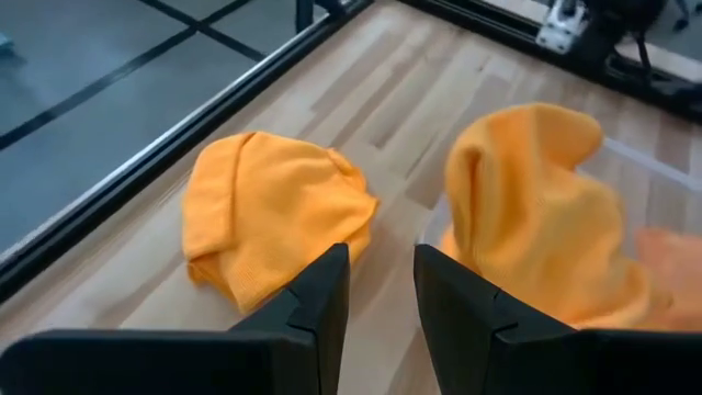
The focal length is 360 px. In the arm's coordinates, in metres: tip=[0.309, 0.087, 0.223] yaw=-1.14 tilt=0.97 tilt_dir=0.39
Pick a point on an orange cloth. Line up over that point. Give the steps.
Orange cloth: at (279, 202)
Spot straight below the gripper: (348, 383)
Gap right in the picture ≈ -0.071 m
Gap up in the picture ≈ 0.150 m
Picture right, in the arm's axes = (cos(yaw), sin(yaw)) = (cos(-1.14), sin(-1.14)) = (0.418, -0.909)
Picture up, in the arm's axes = (-sin(yaw), cos(yaw)) = (0.909, 0.418)
Move = gap right * picture right + gap up * picture up = -0.071 * (0.418, -0.909) + 0.150 * (0.909, 0.418) = (0.107, 0.127) m
Target = tip + move = (0.309, 0.087) + (0.107, 0.127) = (0.416, 0.214) m
Length of the move = sqrt(0.107^2 + 0.127^2) = 0.166 m
Lined up to begin with (within 0.02 m)? 0.166 >= 0.02, so no
